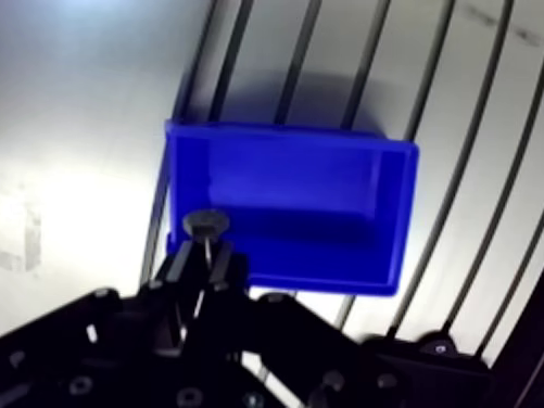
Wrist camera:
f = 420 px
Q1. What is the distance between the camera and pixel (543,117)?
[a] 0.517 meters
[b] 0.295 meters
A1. b

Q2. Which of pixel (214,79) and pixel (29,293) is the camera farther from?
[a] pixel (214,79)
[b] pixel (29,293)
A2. b

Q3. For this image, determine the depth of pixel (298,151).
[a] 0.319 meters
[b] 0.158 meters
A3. a

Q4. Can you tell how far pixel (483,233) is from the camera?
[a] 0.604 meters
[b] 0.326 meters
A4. b

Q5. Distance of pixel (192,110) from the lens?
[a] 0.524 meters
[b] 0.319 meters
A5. b

